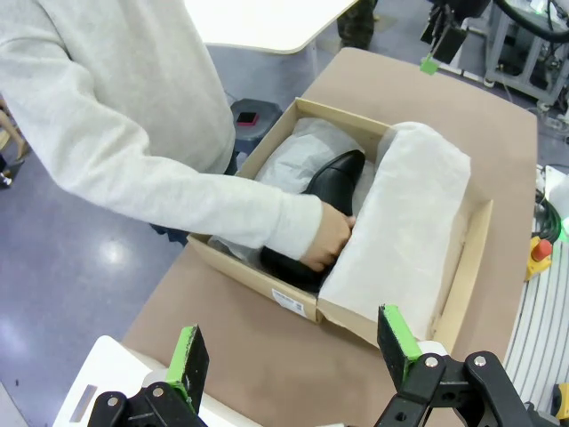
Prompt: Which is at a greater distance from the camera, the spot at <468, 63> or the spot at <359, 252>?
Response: spot at <468, 63>

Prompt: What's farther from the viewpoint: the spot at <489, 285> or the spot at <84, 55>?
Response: spot at <489, 285>

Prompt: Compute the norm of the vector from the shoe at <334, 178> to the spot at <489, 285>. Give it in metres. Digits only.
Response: 0.334

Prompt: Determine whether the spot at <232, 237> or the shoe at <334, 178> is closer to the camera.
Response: spot at <232, 237>

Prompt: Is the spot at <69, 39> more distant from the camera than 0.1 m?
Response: Yes.

